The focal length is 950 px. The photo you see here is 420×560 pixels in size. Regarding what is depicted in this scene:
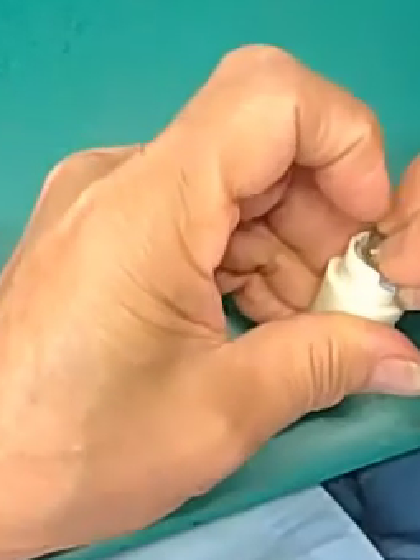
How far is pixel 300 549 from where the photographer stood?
1.428ft

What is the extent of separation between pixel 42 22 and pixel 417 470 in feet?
1.025

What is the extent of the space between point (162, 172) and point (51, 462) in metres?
0.062

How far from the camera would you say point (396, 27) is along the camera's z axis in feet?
0.968

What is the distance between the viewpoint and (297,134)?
18.4 cm

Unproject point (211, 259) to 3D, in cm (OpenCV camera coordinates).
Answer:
(0.0, -0.4, 18.6)

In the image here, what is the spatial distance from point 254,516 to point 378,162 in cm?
29.5

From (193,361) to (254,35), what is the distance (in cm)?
13.5

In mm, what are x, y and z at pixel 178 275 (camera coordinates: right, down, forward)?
(-6, -1, 185)

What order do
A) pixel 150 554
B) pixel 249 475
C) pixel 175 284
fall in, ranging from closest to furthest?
pixel 175 284 → pixel 249 475 → pixel 150 554

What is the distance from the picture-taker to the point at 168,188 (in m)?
0.181

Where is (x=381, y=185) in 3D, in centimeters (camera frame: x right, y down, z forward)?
(3.7, -2.0, 20.1)

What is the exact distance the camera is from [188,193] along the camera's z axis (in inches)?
7.12

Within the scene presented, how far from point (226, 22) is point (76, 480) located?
161 millimetres

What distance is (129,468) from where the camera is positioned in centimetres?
19.3

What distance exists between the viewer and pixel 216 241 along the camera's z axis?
0.185 metres

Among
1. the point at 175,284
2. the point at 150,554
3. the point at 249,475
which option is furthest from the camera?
the point at 150,554

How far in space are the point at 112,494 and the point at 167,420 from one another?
0.020 m

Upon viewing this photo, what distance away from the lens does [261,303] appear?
0.809ft

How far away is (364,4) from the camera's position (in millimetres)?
296

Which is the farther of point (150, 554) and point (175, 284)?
point (150, 554)

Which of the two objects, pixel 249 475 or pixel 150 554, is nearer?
pixel 249 475
